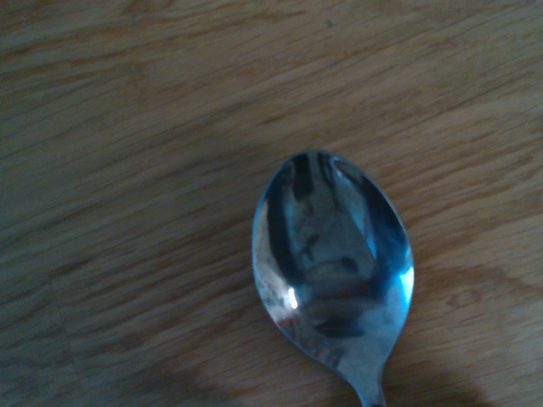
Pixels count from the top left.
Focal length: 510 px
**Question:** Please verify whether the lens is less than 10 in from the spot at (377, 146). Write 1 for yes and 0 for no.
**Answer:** 1

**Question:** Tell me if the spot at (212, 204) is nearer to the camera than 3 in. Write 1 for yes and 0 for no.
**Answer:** 0

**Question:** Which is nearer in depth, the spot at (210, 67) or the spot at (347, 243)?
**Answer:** spot at (347, 243)

